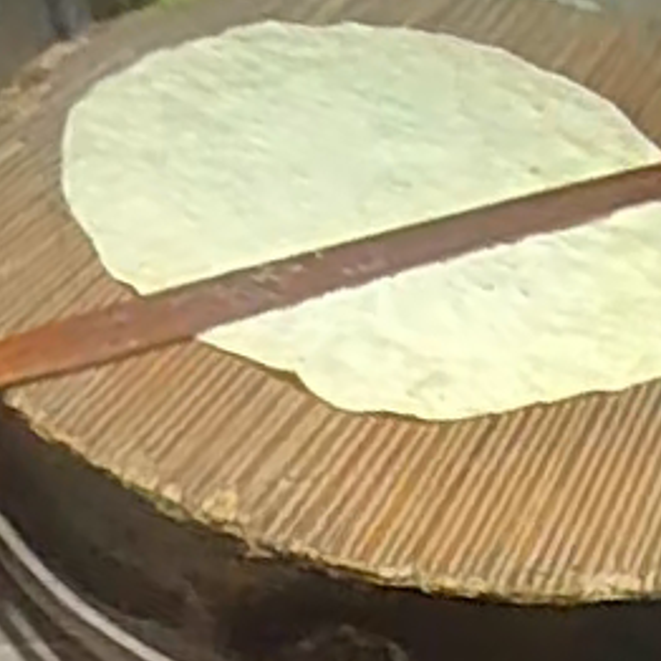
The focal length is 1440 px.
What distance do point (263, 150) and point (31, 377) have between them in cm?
26.6

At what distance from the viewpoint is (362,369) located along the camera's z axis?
30.69 inches

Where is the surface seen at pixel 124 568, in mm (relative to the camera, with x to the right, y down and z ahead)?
(-113, 131, 789)

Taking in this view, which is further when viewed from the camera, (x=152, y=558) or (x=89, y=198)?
(x=89, y=198)

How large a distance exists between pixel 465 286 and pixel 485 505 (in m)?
0.165

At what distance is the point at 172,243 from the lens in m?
0.838

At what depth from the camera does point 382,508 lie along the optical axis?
71.6 centimetres

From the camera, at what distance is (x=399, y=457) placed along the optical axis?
747mm

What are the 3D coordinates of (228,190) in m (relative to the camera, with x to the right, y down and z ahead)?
(-0.064, -0.087, 0.894)

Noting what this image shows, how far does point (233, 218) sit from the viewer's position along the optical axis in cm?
87.5

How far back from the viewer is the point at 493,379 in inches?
30.89

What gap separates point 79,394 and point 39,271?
10.7cm

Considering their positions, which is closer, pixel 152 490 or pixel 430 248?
pixel 152 490

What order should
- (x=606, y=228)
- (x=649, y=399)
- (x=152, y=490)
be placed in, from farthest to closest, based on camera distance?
(x=606, y=228) → (x=649, y=399) → (x=152, y=490)

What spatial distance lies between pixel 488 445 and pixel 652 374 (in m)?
0.112

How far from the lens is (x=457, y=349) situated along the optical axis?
0.799 m

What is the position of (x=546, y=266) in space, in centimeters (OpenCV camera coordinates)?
(13.0, -3.9, 86.8)

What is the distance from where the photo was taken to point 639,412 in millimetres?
790

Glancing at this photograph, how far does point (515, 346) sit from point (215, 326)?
168 mm

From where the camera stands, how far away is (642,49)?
45.24 inches

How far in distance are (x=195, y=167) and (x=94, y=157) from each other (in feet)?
0.207

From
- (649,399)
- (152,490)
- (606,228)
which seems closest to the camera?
(152,490)

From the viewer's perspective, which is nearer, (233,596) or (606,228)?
(233,596)
